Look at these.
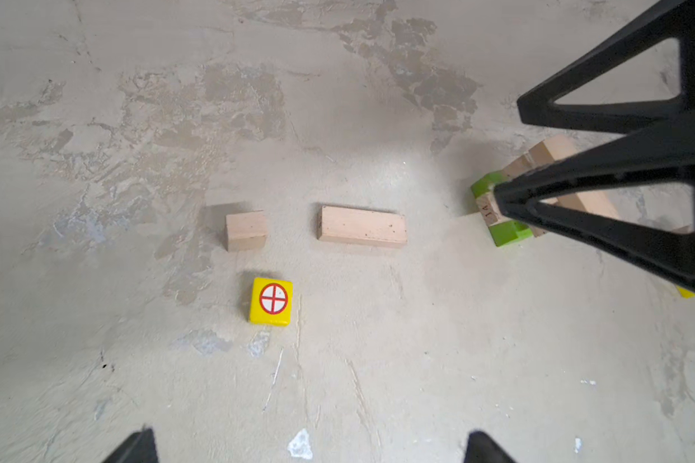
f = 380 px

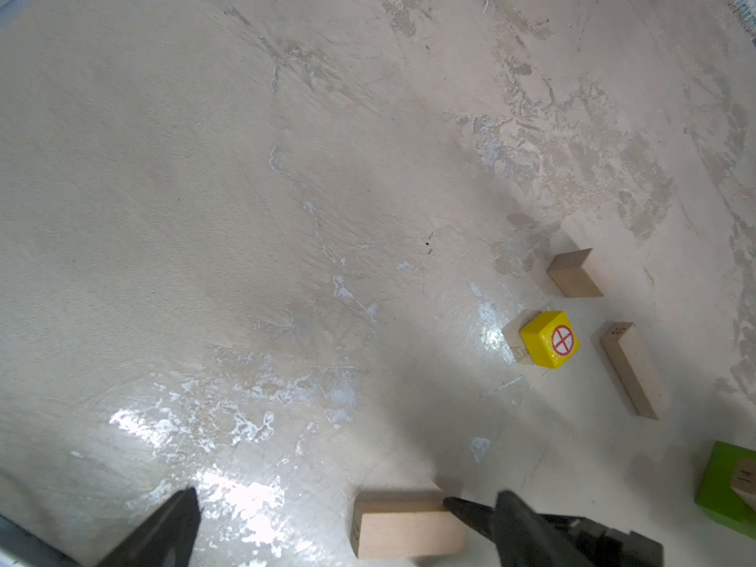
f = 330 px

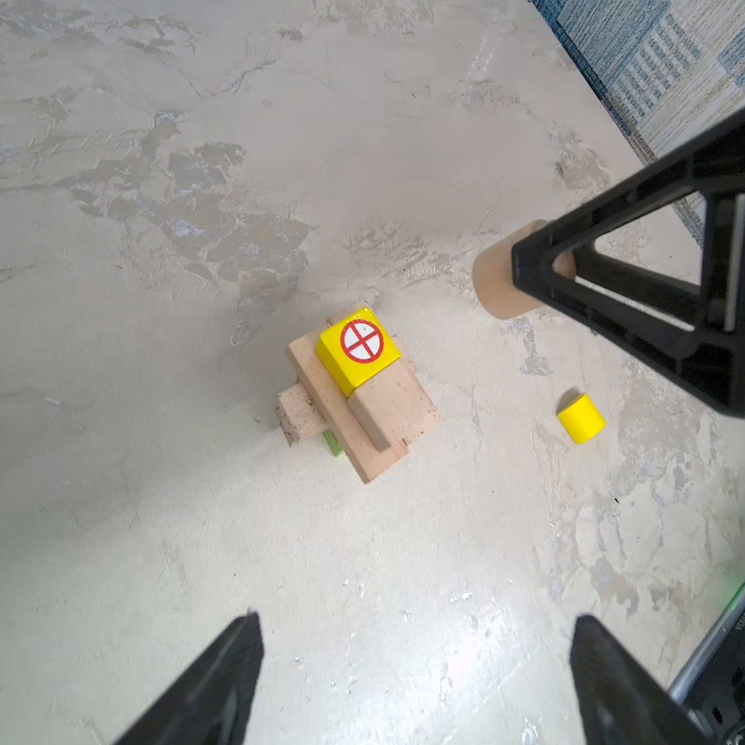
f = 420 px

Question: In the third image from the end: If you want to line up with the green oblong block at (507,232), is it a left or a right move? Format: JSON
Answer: {"value": "right"}

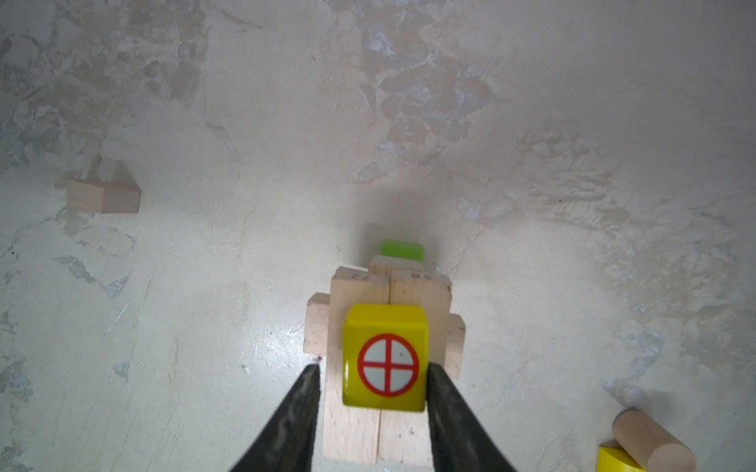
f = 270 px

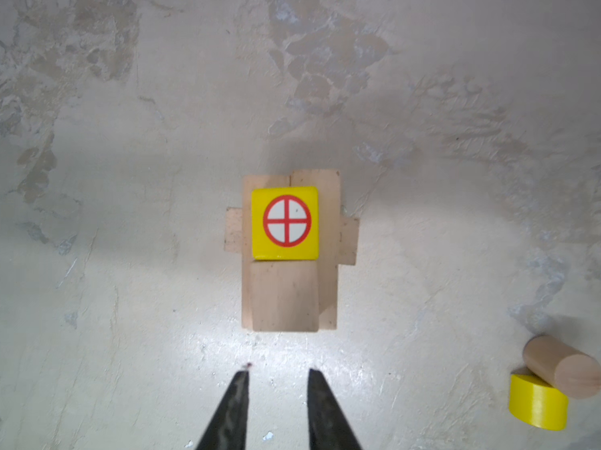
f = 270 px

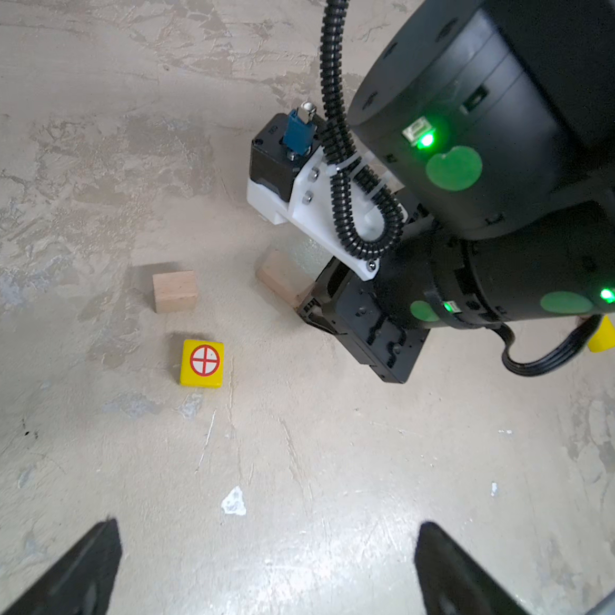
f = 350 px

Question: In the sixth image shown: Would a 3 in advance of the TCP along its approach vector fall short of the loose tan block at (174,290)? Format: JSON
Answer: {"value": true}

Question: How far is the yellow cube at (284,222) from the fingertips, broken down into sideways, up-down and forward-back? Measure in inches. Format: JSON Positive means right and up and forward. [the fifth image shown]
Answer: {"right_in": 0, "up_in": 2, "forward_in": 2}

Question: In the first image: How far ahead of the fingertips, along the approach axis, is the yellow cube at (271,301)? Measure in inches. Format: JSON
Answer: {"value_in": 6}

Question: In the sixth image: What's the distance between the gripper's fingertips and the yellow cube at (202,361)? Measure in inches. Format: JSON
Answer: {"value_in": 6}

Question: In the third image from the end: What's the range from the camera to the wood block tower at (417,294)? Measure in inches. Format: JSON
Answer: {"value_in": 4}

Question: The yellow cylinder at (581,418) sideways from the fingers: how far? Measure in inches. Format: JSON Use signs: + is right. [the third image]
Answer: {"right_in": 6}

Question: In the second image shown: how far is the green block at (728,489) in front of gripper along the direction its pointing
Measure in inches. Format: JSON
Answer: {"value_in": 5}

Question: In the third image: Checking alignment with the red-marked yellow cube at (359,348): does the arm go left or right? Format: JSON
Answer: {"value": "left"}

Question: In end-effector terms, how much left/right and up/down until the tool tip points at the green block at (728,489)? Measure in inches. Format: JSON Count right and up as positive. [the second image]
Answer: {"right_in": 13, "up_in": -7}

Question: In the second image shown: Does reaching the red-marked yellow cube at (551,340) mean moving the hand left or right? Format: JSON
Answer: {"value": "right"}

